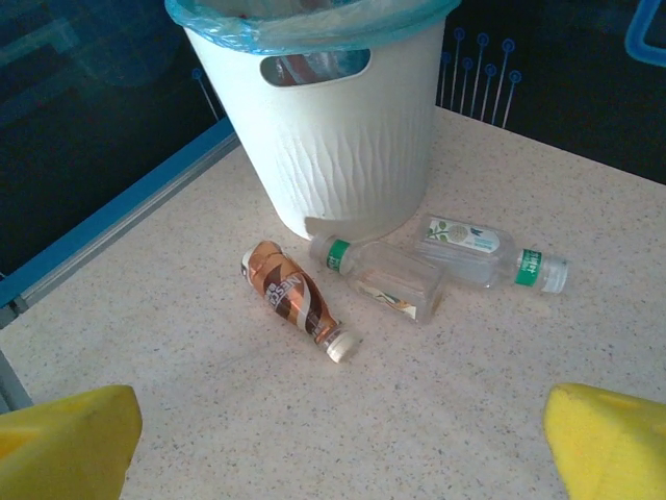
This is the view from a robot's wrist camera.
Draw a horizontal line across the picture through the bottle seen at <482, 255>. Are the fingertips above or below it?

The fingertips appear below the bottle seen at <482, 255> in the picture.

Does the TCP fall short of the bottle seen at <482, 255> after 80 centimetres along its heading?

no

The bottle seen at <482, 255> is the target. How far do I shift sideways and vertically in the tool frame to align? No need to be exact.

Move 16 centimetres to the right and 12 centimetres down.

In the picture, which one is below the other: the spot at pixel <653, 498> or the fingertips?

In the picture, the spot at pixel <653, 498> is below the fingertips.

